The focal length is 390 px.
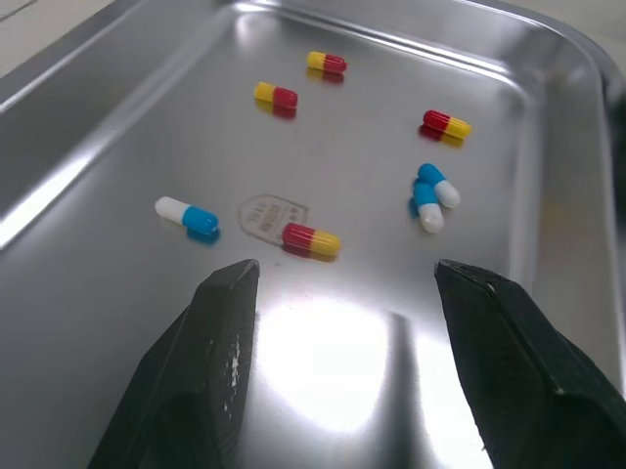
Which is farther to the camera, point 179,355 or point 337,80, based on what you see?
point 337,80

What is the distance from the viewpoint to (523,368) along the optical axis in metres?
0.062

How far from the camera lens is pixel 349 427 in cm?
10.2

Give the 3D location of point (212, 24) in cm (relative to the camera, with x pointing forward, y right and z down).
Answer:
(20.7, -5.6, -11.2)

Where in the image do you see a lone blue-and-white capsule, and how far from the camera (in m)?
(185, 216), 0.134 m

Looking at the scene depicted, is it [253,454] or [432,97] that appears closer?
[253,454]

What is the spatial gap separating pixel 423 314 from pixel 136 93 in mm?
150

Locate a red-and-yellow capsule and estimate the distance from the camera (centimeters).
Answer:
[310,240], 13.3 centimeters

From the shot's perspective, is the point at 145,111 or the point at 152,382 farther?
the point at 145,111

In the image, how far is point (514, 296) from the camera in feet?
0.238

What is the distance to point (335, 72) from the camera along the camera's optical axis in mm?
198

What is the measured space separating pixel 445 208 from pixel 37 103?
0.507 ft

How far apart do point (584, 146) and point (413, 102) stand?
2.98 inches

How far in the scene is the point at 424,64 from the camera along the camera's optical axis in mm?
209

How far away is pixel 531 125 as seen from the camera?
0.172 m

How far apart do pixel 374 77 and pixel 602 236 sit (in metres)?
0.127

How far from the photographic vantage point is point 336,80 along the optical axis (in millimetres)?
194

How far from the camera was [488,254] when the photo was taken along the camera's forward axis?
0.139 m

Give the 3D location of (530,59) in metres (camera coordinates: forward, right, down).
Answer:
(0.193, 0.108, -0.087)
